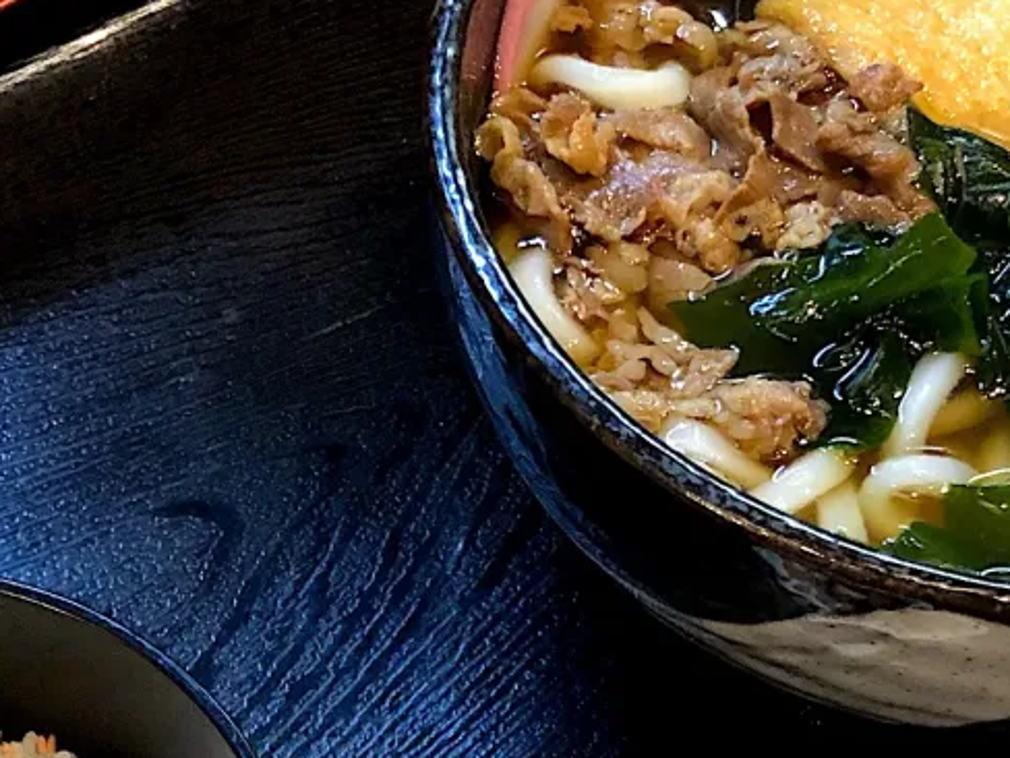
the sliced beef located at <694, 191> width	71 millimeters
